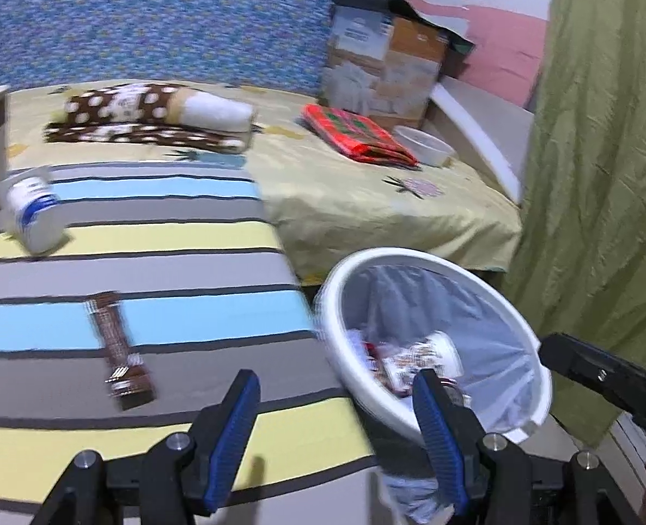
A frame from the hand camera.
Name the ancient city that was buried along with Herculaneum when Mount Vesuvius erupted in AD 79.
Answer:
The city was Pompeii.
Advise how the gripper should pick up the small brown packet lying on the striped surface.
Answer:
Grip it gently across its narrow width so that the wrapper and contents aren't crushed.
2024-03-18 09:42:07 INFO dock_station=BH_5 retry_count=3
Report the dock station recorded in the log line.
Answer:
The dock station recorded is BH_5.
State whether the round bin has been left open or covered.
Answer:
The bin is open, with no lid over it.
I'd like the distance from the camera to the point at column 67, row 263. Measure in cm.
Answer:
About 22.6 centimeters
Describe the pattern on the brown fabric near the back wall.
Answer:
It has white polka dots on a dark brown background.
Relative to the camera, is point column 616, row 223 nearer than point column 127, row 244?
Answer:
No
